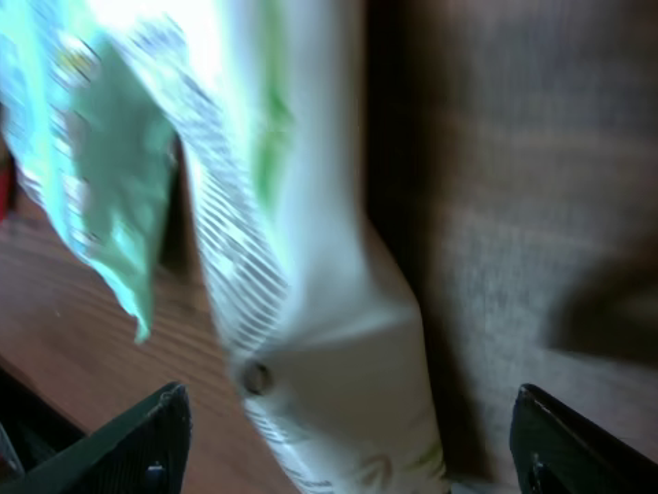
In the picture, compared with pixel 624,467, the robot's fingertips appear higher.
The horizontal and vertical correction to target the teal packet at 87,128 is 6.9 cm left and 5.1 cm up.
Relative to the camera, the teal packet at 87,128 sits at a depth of 11.5 cm.
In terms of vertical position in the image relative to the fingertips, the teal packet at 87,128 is further up.
